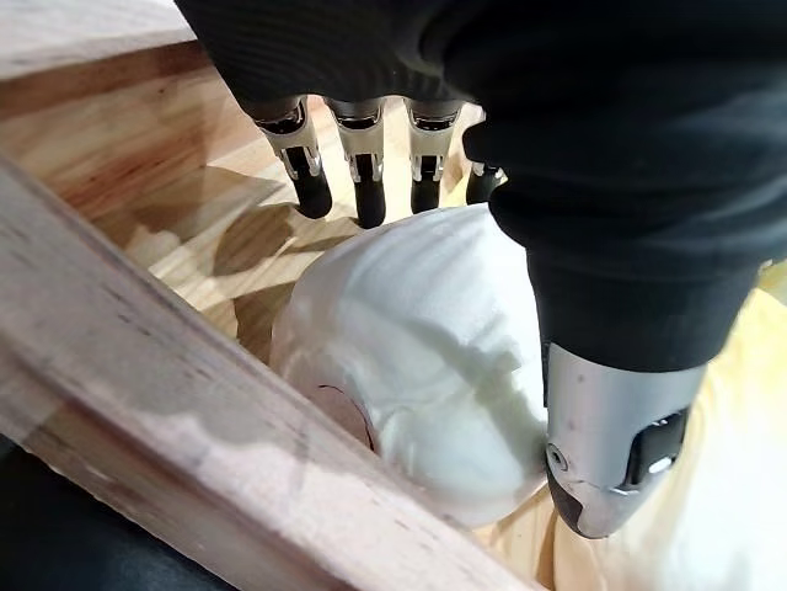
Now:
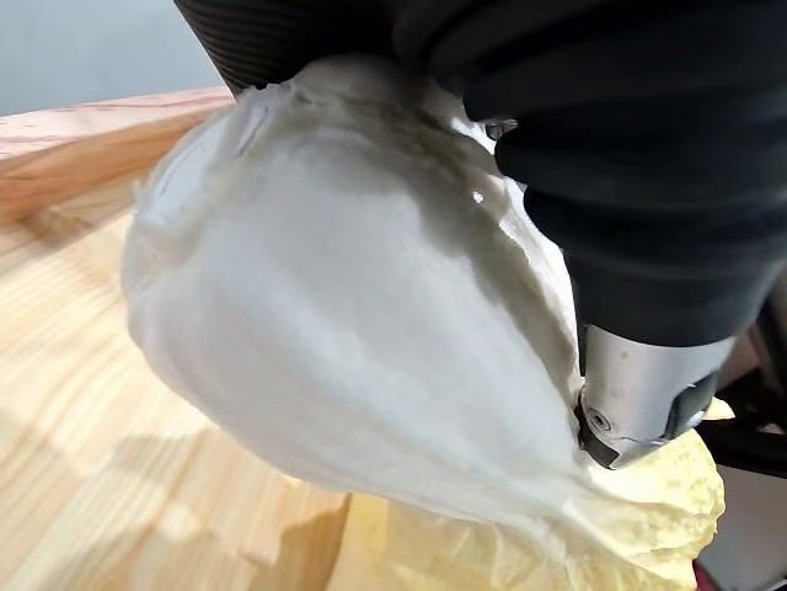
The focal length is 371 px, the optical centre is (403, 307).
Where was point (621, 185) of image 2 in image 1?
on the gripper
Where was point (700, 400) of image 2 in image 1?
on the gripper
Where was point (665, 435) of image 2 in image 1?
on the gripper
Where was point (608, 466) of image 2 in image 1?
on the gripper
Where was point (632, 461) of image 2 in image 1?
on the gripper
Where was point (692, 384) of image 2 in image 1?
on the gripper
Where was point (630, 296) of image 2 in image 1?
on the gripper
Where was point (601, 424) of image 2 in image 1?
on the gripper
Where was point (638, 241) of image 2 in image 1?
on the gripper
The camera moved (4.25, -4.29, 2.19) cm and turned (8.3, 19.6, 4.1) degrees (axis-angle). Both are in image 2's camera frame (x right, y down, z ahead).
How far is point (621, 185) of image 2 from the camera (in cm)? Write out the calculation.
Same point in image 1: it moves with the camera, so can't triangulate
Depth ≈ 4.9 cm
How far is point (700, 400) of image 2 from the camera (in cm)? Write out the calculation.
Same point in image 1: it moves with the camera, so can't triangulate
Depth ≈ 7.6 cm
